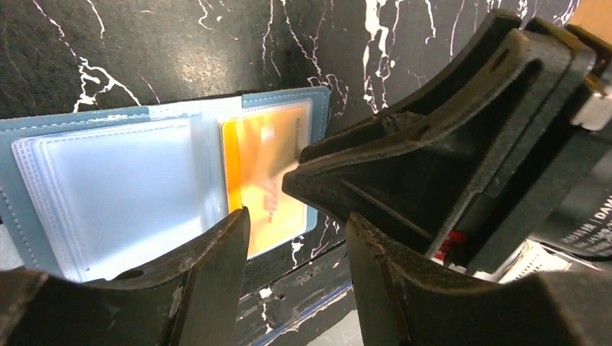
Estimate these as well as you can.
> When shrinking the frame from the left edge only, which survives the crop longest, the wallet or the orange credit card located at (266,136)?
The orange credit card
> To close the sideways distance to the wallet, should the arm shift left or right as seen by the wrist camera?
Left
